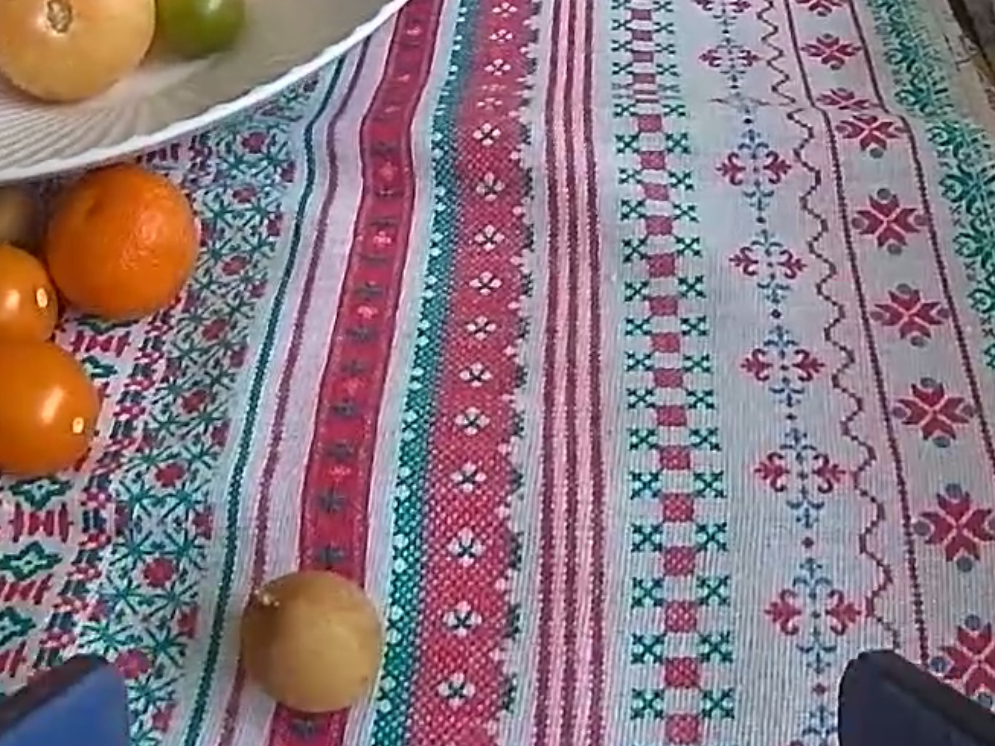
Prompt: Which side of the image centre has room free of the tan round fruit at x=313, y=640, right or left?
A: right B: left
Response: A

Prompt: Of left or right, which half of the picture contains the tan round fruit at x=313, y=640?
A: right B: left
Response: B

